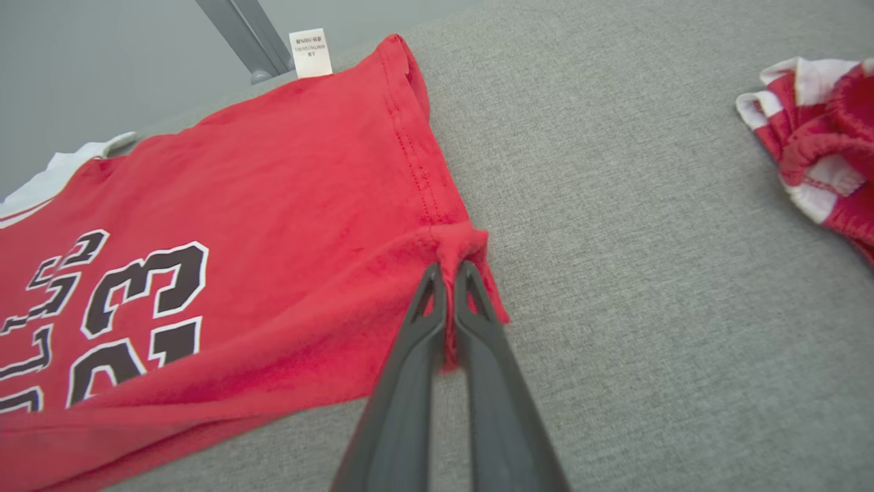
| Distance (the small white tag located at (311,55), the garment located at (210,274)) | 170 mm |
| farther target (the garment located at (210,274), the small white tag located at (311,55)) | the small white tag |
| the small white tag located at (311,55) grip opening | 25 mm |
